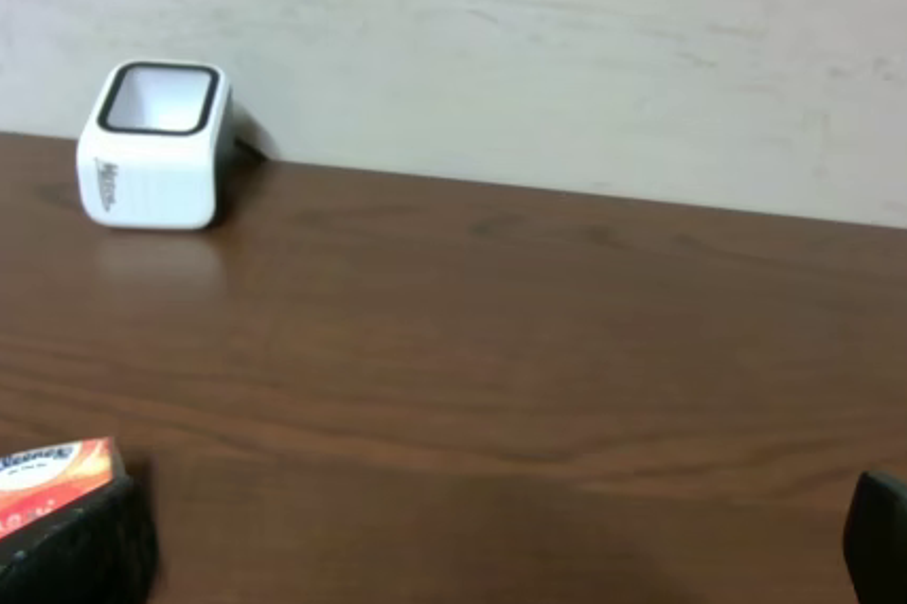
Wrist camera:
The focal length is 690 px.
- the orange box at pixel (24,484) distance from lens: 25 cm
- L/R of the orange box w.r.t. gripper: left
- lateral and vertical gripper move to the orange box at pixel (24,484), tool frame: left 17 cm, then down 10 cm
